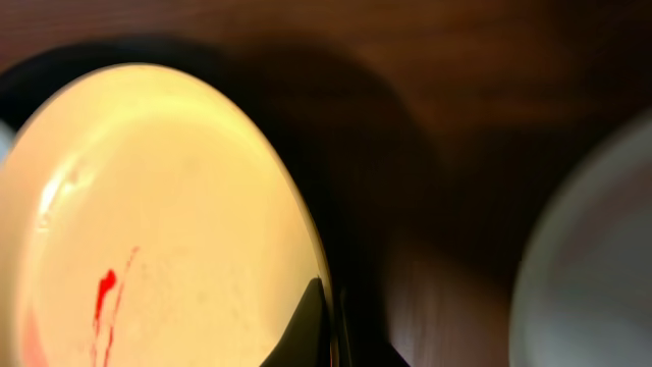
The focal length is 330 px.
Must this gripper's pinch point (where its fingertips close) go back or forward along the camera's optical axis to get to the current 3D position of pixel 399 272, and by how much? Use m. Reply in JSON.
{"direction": "forward", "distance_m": 0.050}

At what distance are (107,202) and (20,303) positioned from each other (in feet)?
0.266

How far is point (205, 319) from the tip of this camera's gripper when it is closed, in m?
0.057

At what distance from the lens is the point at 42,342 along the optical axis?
16.5 centimetres

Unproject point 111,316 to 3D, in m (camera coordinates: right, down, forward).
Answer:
(-0.096, 0.061, 0.149)

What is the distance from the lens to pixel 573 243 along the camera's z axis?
124mm

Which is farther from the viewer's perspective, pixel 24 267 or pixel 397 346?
pixel 24 267

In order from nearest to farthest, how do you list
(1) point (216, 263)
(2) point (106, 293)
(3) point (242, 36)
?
(1) point (216, 263) < (2) point (106, 293) < (3) point (242, 36)

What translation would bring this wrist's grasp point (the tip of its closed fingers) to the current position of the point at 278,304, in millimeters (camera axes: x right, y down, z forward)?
(-15, 7, 18)

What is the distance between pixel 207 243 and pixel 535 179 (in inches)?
5.14

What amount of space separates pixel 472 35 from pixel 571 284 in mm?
108

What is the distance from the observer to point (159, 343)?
13.6 cm

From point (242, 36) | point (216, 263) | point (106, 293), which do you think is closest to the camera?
point (216, 263)

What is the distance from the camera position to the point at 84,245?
0.509ft

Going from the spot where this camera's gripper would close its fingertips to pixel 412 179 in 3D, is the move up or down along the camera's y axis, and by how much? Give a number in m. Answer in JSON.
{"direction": "up", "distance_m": 0.036}

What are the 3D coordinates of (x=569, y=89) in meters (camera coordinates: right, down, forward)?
(0.097, -0.037, 0.129)

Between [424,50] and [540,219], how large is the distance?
0.086 meters

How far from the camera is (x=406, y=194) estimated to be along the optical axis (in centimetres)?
14.6

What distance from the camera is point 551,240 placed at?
4.98 inches

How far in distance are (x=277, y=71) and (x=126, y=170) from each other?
0.283ft

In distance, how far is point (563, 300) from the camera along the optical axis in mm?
124

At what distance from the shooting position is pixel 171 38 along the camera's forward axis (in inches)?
7.77

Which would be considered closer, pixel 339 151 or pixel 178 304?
pixel 178 304

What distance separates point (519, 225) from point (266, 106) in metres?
0.129

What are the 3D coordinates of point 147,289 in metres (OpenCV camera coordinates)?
(-0.074, 0.045, 0.139)

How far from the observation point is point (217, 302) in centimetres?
12.3

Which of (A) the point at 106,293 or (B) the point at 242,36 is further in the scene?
(B) the point at 242,36
